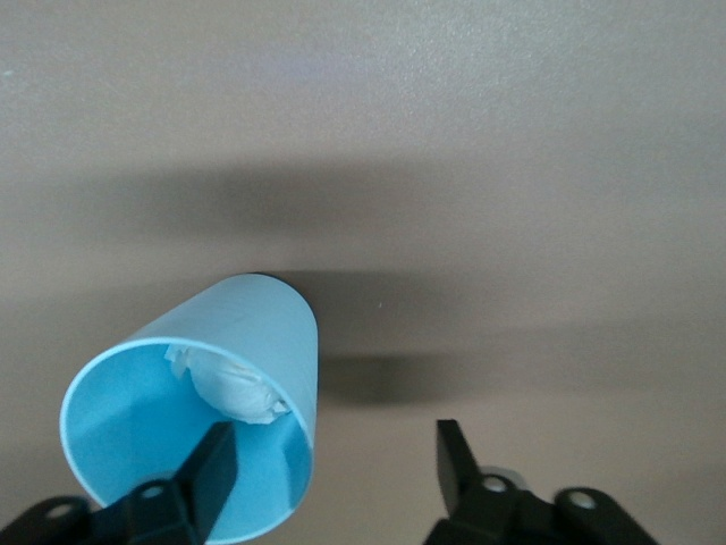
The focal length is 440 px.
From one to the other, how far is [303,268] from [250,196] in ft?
0.125

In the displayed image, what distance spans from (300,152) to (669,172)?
15.0cm

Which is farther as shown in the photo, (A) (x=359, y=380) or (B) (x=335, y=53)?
(A) (x=359, y=380)

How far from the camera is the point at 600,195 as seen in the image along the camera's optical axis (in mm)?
180

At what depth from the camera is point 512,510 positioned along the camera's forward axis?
0.330 ft

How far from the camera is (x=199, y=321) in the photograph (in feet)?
0.454

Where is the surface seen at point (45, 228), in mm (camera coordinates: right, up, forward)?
(-143, 20, 194)

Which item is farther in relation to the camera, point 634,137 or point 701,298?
point 701,298

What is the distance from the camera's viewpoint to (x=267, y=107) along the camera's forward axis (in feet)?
0.568

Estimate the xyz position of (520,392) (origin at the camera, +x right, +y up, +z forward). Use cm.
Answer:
(7.5, -5.7, 21.3)

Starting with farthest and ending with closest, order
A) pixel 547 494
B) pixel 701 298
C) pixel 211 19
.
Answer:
pixel 547 494 → pixel 701 298 → pixel 211 19

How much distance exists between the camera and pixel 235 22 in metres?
0.163

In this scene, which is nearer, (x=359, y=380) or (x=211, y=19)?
(x=211, y=19)

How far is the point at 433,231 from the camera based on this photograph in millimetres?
188

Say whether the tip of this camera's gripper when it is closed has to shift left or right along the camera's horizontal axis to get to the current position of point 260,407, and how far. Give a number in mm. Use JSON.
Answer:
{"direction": "left", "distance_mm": 34}

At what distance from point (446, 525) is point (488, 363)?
0.127 metres

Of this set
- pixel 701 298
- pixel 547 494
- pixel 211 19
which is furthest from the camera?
pixel 547 494

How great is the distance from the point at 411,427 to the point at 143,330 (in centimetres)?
14.0

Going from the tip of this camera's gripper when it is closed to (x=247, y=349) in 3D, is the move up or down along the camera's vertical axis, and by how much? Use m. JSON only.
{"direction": "up", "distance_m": 0.037}

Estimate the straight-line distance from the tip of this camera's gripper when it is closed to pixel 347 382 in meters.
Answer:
0.052

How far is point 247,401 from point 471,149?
14.0 centimetres

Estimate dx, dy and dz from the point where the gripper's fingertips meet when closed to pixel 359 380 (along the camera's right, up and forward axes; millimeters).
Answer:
(8, 8, 51)

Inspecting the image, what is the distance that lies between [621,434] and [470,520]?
0.169 m

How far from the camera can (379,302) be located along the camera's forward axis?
200mm

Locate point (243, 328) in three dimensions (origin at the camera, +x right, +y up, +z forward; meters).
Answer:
(-0.040, -0.018, 0.142)

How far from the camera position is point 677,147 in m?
0.172

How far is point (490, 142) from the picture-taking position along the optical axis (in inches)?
6.86
